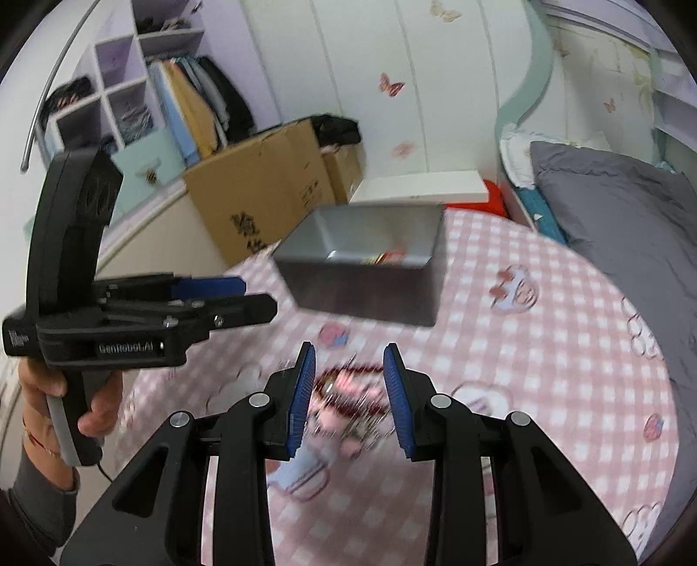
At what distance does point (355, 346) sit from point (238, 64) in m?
1.543

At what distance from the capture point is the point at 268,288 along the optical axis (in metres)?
0.313

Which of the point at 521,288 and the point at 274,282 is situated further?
the point at 274,282

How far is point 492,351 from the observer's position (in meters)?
0.180

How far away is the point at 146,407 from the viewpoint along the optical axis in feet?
0.693

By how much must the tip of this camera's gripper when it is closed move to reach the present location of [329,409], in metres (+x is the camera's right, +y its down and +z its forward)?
(-0.014, 0.055, 0.053)

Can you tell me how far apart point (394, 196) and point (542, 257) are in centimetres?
97.8

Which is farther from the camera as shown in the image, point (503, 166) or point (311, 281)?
point (503, 166)

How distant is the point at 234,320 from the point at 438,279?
0.495 ft

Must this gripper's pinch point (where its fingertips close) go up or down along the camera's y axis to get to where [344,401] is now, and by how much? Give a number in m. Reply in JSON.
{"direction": "down", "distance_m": 0.049}

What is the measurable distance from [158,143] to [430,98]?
123.4 centimetres

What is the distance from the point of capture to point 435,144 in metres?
1.177

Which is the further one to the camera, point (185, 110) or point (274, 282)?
point (185, 110)

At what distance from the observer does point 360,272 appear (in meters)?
0.198

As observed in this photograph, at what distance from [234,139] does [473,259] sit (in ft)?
4.297

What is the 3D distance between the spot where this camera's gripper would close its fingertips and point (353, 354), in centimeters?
8.9

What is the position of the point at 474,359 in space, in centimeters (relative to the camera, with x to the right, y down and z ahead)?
(9.6, 5.6, 18.1)

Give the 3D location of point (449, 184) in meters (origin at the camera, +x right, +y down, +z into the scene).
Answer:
(0.472, -0.459, 1.118)

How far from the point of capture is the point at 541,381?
14.8 centimetres

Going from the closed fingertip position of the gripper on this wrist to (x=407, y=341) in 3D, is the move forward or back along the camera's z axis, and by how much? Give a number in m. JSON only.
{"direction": "forward", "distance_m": 0.081}

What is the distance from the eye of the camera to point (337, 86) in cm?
108.0

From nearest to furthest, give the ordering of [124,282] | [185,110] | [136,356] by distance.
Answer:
[136,356]
[124,282]
[185,110]

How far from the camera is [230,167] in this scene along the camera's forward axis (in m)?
0.751

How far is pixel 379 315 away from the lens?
22.6 centimetres

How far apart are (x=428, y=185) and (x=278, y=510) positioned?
1270 millimetres

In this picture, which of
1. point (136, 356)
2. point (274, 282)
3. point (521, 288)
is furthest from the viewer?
point (274, 282)

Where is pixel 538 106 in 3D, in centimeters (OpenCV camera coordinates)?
(92.3, -85.4, 83.4)
